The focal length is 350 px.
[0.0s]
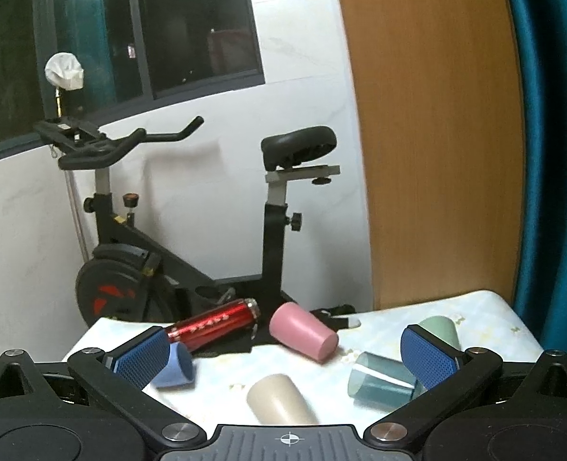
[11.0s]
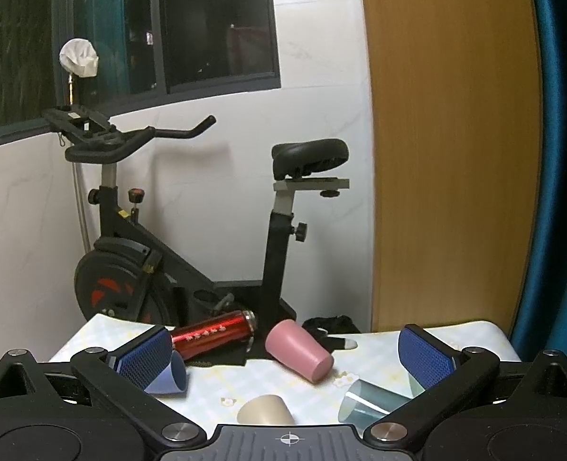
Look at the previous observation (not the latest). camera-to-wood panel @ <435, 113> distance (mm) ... 526
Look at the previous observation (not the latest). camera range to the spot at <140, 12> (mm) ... 1136
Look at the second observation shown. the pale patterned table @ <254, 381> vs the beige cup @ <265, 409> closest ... beige cup
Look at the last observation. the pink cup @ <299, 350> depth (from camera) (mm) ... 535
